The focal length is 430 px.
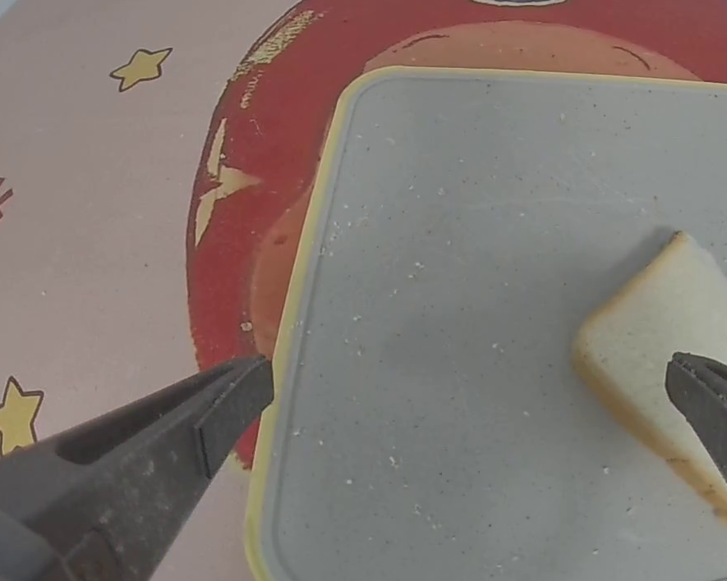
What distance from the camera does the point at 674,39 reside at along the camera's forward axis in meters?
0.16

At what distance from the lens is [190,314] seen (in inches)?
5.90

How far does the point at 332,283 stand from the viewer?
0.14 meters

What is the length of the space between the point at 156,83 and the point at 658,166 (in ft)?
0.80

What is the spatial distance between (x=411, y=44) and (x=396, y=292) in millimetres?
130

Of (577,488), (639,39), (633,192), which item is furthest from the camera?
(639,39)

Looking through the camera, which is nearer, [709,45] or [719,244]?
[719,244]

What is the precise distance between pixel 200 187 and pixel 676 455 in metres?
0.18

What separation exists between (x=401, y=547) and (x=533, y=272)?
0.09 metres

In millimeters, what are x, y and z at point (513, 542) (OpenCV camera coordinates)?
(34, 67, 106)

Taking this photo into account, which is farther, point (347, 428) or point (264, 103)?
point (264, 103)

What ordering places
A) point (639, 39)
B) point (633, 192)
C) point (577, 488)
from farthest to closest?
point (639, 39) > point (633, 192) > point (577, 488)

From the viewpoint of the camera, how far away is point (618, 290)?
0.12 m

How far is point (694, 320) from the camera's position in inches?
4.09

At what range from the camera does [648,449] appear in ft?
0.34

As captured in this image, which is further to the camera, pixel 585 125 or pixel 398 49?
pixel 398 49

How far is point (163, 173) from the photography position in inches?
7.04

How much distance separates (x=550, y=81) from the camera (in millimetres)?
162

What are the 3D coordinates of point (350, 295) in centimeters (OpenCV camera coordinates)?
(-0.4, 0.1, 14.1)

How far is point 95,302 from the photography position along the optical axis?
0.16 metres

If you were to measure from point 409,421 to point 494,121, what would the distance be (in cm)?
11.5

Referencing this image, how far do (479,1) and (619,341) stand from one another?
196 mm

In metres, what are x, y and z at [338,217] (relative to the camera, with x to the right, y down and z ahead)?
(-0.009, -0.025, 0.153)
